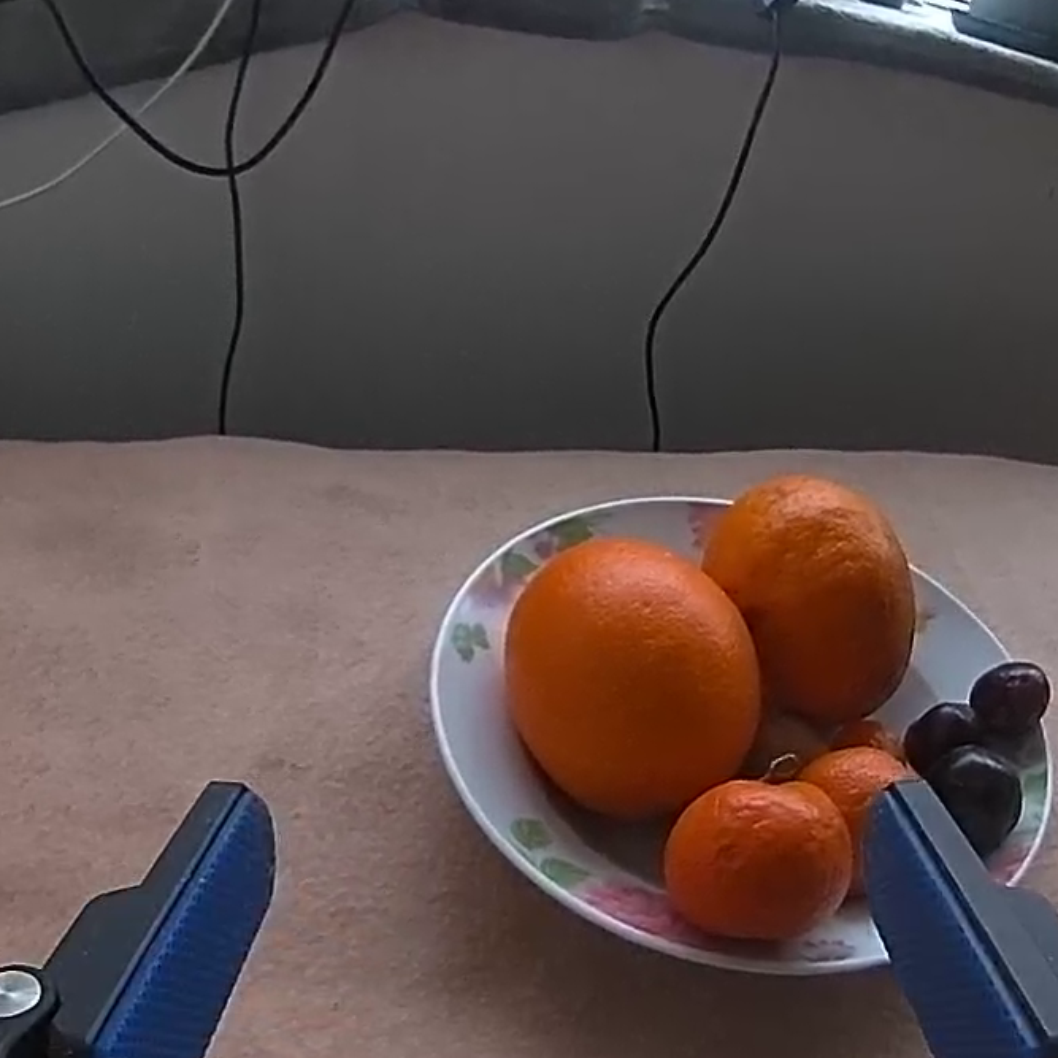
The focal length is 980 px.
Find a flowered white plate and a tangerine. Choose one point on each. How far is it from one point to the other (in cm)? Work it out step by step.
Flowered white plate: pixel (600, 868), depth ≈ 22.5 cm
Tangerine: pixel (635, 689), depth ≈ 22.6 cm
Gap in the image plane ≈ 4.5 cm
Depth gap = 22.6 - 22.5 = 0.1 cm
Distance = √(gap in the image plane² + depth gap²) = √(4.5² + 0.1²) = 4.5 cm
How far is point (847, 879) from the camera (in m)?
0.204
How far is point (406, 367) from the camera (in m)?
0.518
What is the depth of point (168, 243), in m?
0.456
